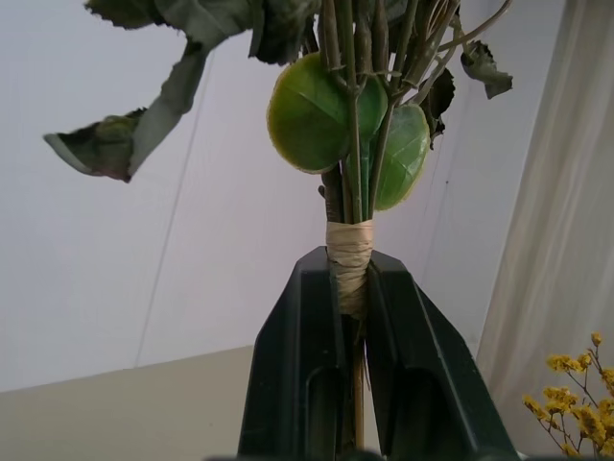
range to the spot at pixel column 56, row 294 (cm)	48.1
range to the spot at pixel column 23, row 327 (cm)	46.0
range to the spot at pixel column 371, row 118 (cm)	8.4
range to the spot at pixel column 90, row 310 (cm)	52.4
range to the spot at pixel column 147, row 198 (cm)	55.0
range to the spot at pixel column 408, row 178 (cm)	9.3
